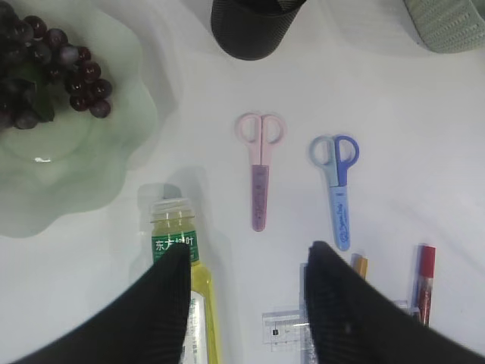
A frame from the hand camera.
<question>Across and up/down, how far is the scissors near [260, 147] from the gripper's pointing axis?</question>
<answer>The sideways and vertical offset from the gripper's axis to the scissors near [260, 147] is 1.4 cm to the right and 4.6 cm down.</answer>
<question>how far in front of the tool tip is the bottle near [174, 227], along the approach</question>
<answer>18.5 cm from the fingertips.</answer>
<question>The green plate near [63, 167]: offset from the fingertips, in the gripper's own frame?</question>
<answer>The gripper should go 17.6 cm to the left, 5.4 cm down and 23.4 cm forward.</answer>
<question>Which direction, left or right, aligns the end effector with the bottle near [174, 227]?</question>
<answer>For the bottle near [174, 227], it's left.</answer>
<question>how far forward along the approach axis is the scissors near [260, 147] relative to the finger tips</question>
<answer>About 27.4 cm, forward only.</answer>
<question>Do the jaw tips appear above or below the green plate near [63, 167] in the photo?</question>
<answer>In the photo, the jaw tips are below the green plate near [63, 167].</answer>
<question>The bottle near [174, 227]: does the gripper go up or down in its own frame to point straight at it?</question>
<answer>In the tool frame, pointing straight at the bottle near [174, 227] requires the gripper to move down.</answer>
